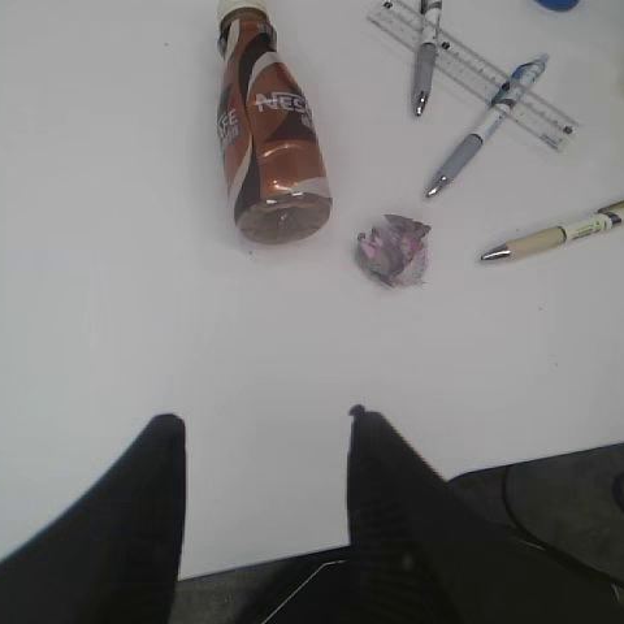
The lateral offset of the bottle at (269, 130) from the gripper fingertips is 0.3 cm right.
The lateral offset of the paper ball at (395, 248) from the gripper fingertips is 7.7 cm right.
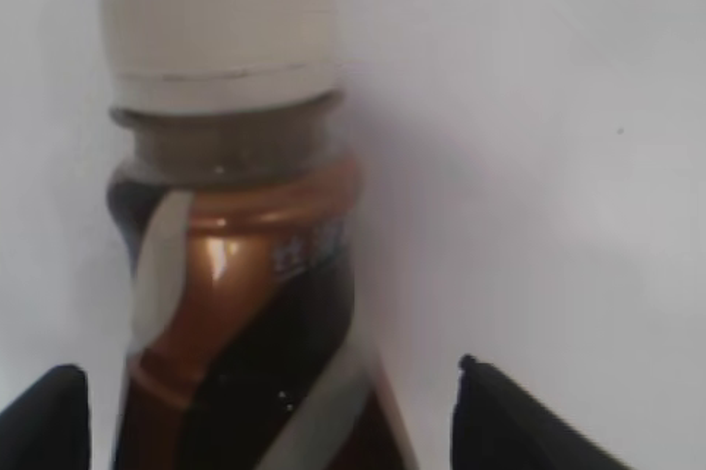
The lateral offset of the white cap at (221, 28) from the gripper fingertips is 0.7 cm left.
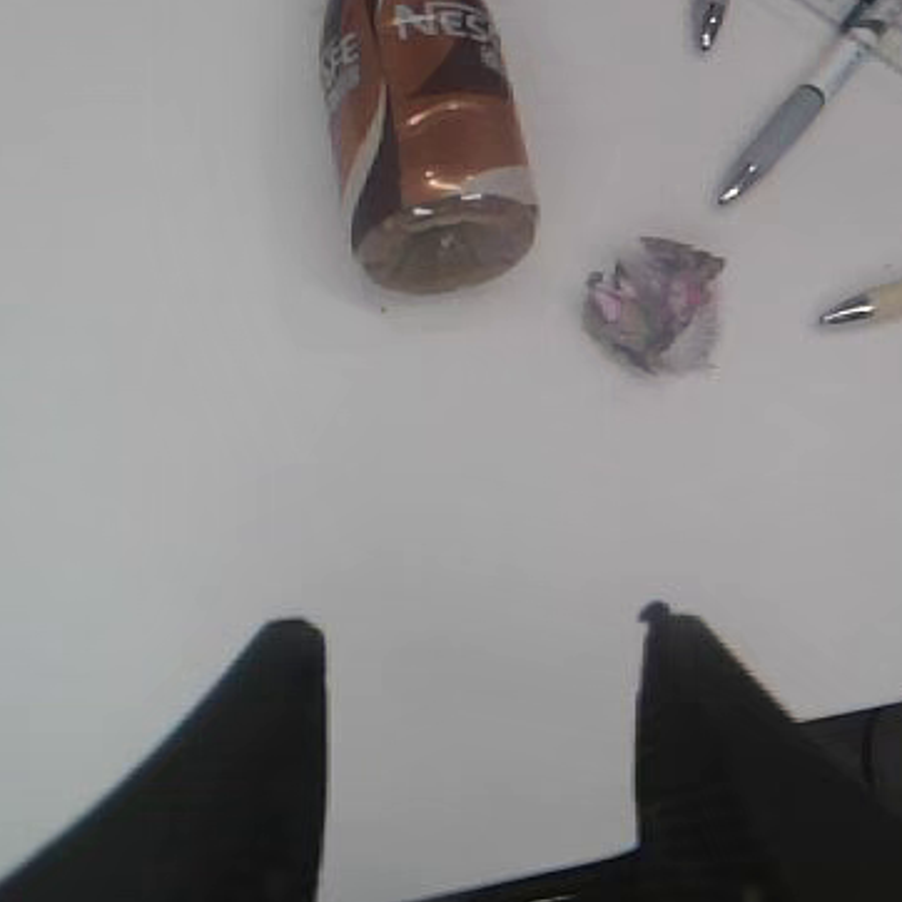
The lateral offset of the coffee at (417, 103) from the gripper fingertips is 1.7 cm left.
